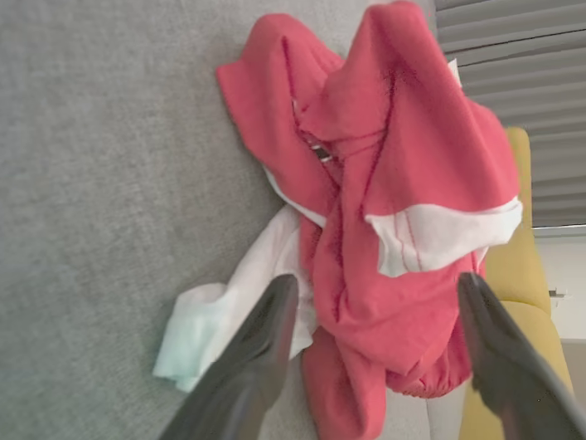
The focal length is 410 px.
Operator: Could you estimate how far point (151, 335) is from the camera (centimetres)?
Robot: about 13.3cm
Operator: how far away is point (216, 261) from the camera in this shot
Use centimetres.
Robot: about 15.9cm
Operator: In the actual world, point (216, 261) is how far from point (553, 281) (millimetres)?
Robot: about 2674mm
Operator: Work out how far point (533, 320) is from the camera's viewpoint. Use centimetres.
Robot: about 138.9cm
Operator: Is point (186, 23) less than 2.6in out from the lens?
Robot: no
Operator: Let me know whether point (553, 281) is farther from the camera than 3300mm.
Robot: no
